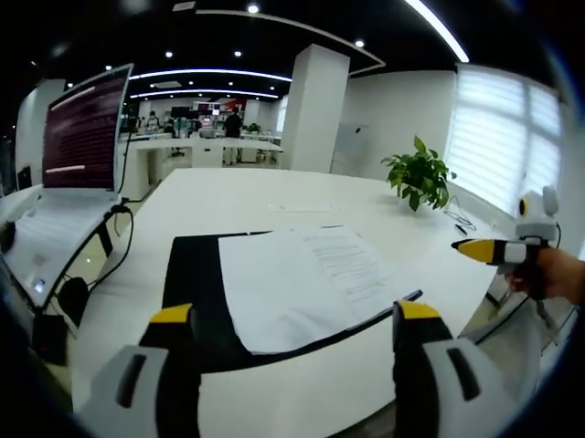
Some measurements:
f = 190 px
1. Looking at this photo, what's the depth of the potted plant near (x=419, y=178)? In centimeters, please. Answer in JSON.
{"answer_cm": 76.1}
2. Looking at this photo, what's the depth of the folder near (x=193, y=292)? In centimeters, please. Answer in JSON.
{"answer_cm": 26.9}
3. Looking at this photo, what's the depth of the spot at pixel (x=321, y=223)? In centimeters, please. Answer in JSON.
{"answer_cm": 58.0}
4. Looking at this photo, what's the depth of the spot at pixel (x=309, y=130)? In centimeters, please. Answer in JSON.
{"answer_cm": 274.0}
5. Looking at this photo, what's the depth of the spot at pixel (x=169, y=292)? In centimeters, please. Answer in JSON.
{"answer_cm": 25.4}
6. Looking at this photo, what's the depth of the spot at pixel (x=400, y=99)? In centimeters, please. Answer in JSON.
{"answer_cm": 234.4}
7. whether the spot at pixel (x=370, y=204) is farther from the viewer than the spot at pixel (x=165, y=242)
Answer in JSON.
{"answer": true}
